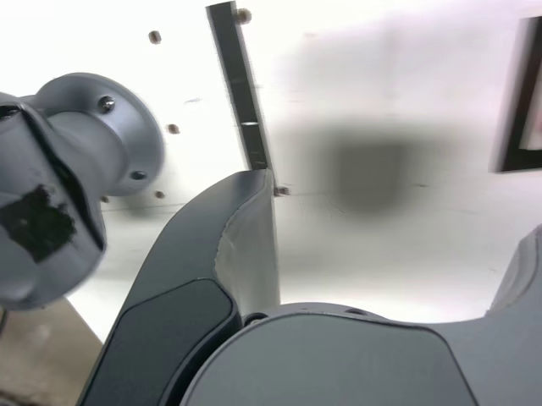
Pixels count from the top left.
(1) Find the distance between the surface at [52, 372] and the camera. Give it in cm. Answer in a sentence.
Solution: The camera's distance to the surface at [52, 372] comes out to 216.4cm.
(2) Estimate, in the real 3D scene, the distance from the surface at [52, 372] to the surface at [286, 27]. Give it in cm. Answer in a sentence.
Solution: The vector from the surface at [52, 372] to the surface at [286, 27] has a length of 272.3cm.
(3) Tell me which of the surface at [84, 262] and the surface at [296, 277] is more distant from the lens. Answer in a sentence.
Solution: Between the surface at [84, 262] and the surface at [296, 277], the object deeper in the scene is the surface at [296, 277].
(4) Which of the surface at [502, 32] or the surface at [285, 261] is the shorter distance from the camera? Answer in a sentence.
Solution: The nearer to the camera, of the surface at [502, 32] and the surface at [285, 261], is the surface at [502, 32].
